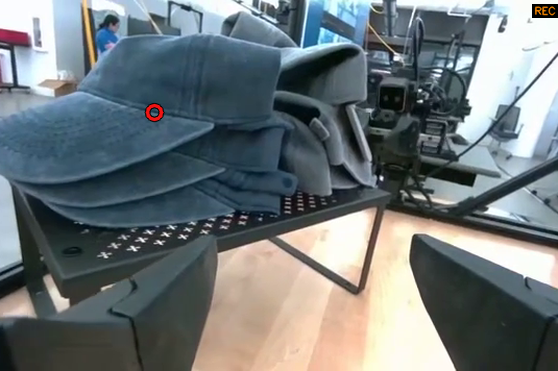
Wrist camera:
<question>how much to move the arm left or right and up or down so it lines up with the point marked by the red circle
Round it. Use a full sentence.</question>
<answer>The lateral and vertical move bringing the gripper in line with the point marked by the red circle is 9 cm left and 3 cm up.</answer>
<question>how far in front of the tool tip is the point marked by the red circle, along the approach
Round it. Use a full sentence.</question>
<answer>Depth-wise, along the approach, the point marked by the red circle lies in front of the fingers by 12 cm.</answer>
